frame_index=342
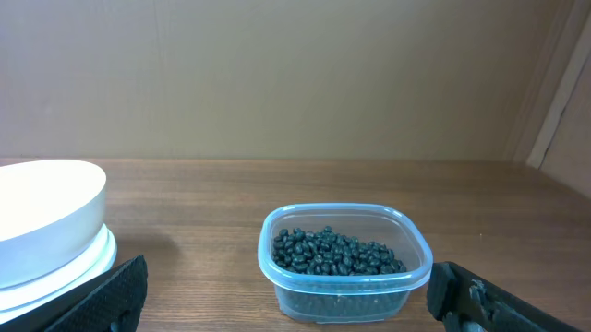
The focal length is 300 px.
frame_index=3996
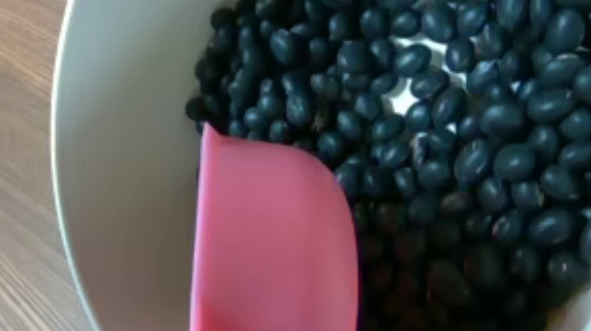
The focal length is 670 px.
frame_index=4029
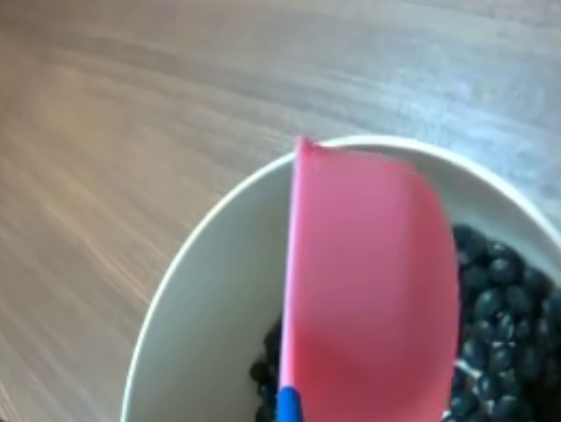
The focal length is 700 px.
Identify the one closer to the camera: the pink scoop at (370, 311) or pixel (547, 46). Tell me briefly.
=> That's the pink scoop at (370, 311).
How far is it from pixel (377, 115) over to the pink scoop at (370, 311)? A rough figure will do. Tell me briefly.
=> My estimate is 9in.
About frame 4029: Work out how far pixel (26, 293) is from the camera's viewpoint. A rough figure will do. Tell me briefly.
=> Pixel (26, 293) sits about 20in away.
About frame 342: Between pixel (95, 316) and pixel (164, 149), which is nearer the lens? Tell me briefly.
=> Pixel (95, 316) is in front.
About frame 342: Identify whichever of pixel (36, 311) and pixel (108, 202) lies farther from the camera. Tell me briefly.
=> Pixel (108, 202) is further.
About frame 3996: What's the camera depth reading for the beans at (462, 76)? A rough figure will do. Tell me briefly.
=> 7in or so.
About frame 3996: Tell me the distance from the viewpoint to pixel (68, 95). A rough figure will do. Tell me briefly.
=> Looks like 8in.
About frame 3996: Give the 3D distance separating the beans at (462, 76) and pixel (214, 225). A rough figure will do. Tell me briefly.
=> Best guess: 3in.
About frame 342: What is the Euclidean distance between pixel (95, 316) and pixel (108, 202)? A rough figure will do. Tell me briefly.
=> Around 18in, point to point.
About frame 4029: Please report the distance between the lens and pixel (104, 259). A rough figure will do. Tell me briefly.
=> 18in from the camera.
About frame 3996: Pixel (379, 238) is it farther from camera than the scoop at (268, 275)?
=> Yes.
